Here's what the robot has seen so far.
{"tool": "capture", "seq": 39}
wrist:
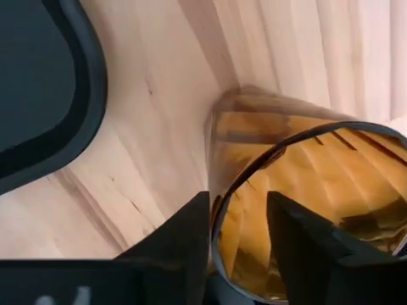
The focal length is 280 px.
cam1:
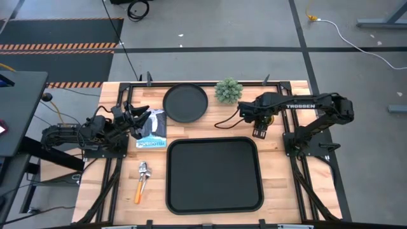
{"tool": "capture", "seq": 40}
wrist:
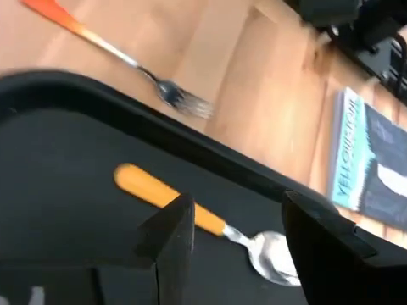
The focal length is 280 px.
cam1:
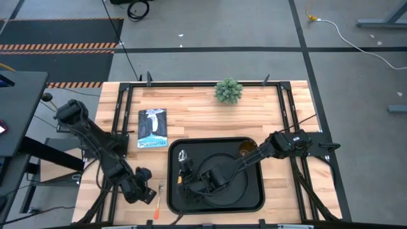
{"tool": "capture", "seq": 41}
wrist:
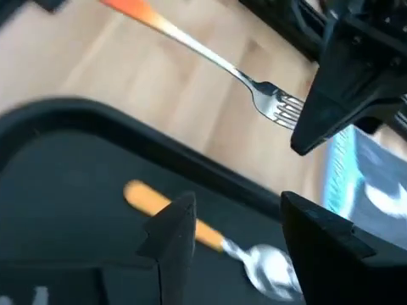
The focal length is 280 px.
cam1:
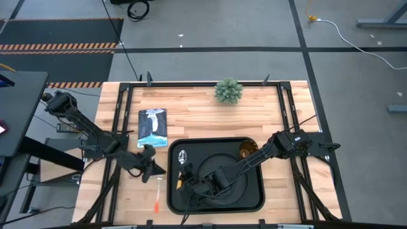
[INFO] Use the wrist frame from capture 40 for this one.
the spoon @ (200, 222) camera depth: 222 mm
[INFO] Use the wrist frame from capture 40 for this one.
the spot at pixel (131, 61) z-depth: 238 mm
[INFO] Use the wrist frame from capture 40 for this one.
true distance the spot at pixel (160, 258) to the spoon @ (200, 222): 163 mm
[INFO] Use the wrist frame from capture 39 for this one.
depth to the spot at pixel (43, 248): 216 mm
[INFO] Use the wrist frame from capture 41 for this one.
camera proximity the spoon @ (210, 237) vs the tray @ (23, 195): The tray
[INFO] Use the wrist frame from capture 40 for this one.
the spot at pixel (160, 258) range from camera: 62 mm
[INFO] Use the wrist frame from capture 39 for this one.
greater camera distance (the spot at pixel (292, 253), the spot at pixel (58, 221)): The spot at pixel (58, 221)
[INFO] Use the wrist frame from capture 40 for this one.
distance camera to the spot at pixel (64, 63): 213 mm
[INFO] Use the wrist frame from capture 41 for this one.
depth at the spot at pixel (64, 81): 233 mm
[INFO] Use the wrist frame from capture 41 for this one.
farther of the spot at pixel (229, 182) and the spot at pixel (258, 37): The spot at pixel (258, 37)
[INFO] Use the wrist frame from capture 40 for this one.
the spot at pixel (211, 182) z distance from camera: 241 mm
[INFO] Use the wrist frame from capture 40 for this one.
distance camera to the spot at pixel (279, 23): 336 mm
